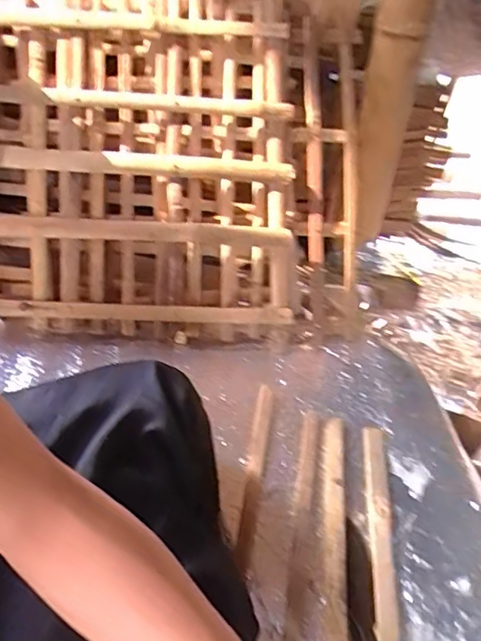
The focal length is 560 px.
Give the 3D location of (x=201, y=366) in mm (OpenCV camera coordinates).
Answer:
(-57, 67, 810)

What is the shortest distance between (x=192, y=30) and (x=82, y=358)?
0.504 meters

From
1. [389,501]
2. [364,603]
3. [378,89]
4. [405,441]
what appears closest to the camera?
[364,603]

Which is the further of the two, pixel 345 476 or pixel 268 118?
pixel 268 118

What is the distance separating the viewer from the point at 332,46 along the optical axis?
0.866m

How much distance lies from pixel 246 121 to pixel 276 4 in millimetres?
178

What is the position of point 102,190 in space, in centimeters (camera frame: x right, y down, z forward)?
(-20.8, -19.5, 83.3)

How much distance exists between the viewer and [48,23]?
80.9 centimetres

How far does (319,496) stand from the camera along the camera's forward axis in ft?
2.121

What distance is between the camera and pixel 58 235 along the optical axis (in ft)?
2.662

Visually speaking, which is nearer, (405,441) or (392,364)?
(405,441)

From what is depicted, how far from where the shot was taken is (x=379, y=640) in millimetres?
533

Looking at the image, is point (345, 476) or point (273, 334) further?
point (273, 334)

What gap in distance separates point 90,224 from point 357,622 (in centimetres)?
61.3

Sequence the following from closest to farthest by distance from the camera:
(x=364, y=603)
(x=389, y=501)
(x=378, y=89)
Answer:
1. (x=364, y=603)
2. (x=389, y=501)
3. (x=378, y=89)

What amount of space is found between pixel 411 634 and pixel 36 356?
0.587 m

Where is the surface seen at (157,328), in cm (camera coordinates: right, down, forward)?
(-12.7, 1.3, 84.5)

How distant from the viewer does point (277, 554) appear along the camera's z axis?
59.2 centimetres

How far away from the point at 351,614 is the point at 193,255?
1.737 ft

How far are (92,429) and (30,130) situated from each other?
0.521m

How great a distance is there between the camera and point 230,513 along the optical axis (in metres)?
0.626

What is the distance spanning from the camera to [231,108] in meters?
0.839

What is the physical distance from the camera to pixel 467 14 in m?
1.445
